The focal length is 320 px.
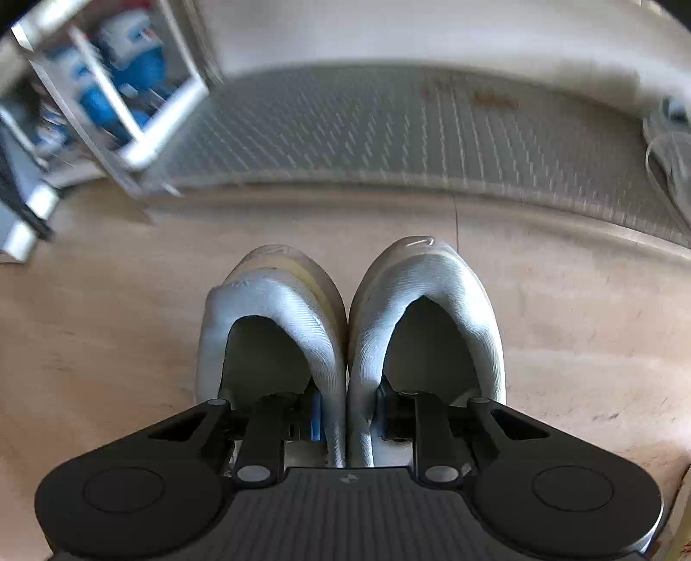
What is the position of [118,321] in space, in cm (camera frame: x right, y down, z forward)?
(-29.6, 2.5, 32.7)

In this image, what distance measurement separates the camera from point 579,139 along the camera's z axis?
0.32 meters

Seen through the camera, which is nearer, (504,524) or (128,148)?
(504,524)

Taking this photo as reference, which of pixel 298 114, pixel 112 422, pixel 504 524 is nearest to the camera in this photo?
pixel 504 524

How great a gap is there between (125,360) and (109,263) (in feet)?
0.56

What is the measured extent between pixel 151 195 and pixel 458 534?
0.44 m

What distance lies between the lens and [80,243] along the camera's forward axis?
15.92 inches

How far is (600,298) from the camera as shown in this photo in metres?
0.28

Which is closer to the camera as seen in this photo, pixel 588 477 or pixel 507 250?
pixel 588 477

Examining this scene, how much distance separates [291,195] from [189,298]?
0.16 m

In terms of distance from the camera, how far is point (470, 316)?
0.10 meters

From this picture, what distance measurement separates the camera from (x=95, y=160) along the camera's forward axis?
252 mm

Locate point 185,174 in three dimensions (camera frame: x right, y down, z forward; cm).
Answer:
(-21.2, -16.3, 34.3)

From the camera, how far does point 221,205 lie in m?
0.34

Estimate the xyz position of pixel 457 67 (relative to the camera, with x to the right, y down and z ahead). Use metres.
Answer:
(0.168, -0.372, 0.385)

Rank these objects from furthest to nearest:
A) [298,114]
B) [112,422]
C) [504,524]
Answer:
[298,114], [112,422], [504,524]

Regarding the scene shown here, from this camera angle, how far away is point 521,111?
1.114ft

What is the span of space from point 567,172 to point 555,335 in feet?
0.64

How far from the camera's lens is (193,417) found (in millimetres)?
75

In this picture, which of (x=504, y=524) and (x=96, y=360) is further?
(x=96, y=360)

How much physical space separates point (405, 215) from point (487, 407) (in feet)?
0.88

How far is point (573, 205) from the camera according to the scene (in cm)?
27.2

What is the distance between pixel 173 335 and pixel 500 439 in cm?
33.7
